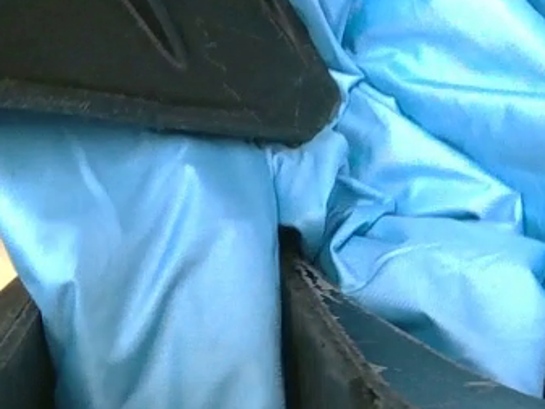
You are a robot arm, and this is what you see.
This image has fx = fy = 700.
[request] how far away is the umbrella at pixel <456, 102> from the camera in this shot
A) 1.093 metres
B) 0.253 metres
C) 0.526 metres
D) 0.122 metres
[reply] D)
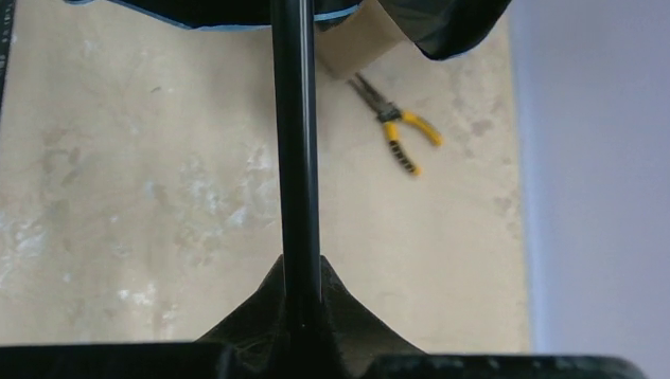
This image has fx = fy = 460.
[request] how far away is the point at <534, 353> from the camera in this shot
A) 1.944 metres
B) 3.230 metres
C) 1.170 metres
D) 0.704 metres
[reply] D)
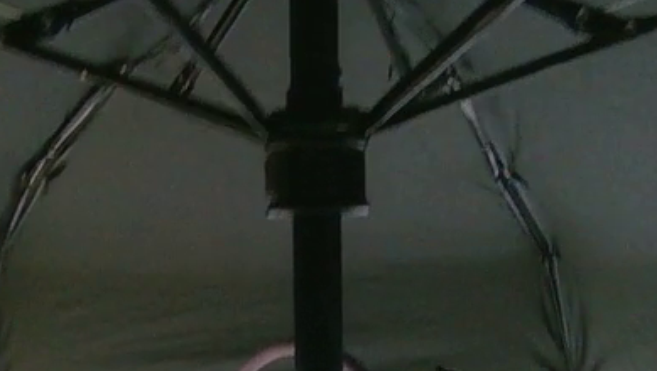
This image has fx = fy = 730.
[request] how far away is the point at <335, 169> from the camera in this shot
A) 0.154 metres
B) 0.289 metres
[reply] A)
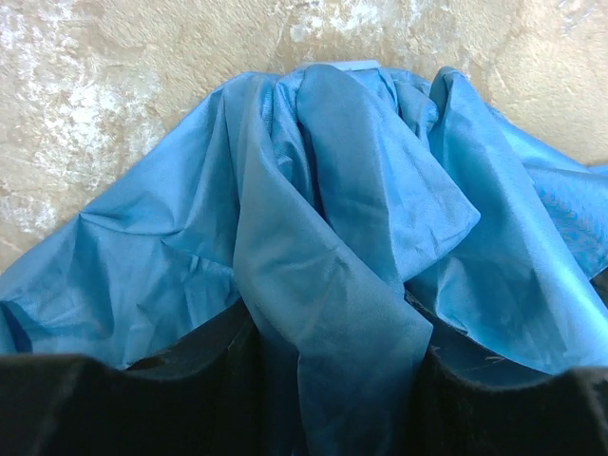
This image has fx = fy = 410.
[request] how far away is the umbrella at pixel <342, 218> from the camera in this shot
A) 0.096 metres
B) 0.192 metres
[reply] A)
